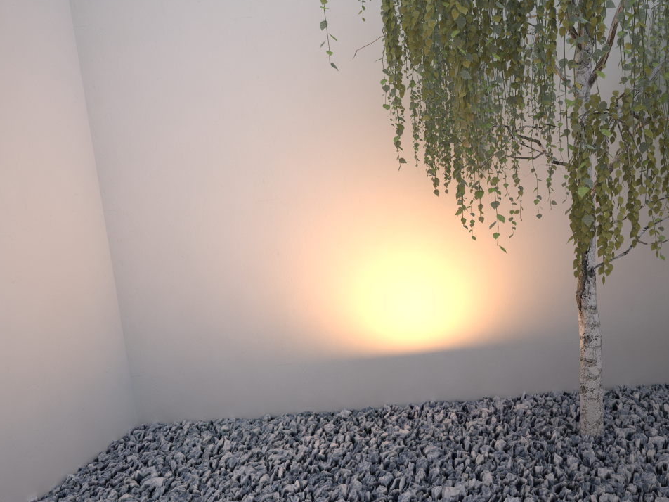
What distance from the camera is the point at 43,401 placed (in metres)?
2.90

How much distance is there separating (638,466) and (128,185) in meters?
2.81

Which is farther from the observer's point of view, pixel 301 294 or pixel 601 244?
pixel 301 294

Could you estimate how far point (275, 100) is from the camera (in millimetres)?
3187

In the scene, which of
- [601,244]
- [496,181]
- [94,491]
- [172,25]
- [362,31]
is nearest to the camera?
[601,244]

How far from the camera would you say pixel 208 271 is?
3360mm

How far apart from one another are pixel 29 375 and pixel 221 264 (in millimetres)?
929

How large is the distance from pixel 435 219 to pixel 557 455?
135 cm

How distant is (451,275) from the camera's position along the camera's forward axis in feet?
10.1

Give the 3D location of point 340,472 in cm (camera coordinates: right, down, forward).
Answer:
(4, 94, 254)

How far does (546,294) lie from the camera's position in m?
2.99

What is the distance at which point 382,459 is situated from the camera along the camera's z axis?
103 inches

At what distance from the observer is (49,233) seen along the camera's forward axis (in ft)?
9.99

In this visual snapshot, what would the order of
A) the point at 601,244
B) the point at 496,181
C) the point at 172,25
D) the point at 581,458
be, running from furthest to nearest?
the point at 172,25
the point at 581,458
the point at 496,181
the point at 601,244

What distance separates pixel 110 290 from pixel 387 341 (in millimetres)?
1424

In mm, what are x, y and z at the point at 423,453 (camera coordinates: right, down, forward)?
(399, 906, 2599)

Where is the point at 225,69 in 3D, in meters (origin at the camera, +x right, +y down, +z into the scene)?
(-0.52, -0.88, 3.22)

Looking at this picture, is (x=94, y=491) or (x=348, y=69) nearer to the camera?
(x=94, y=491)

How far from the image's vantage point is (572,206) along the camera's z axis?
5.72 ft

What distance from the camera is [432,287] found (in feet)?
10.2

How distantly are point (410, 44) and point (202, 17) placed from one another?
1.89m

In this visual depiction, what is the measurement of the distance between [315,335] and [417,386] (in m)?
0.61

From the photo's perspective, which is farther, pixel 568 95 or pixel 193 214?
pixel 193 214
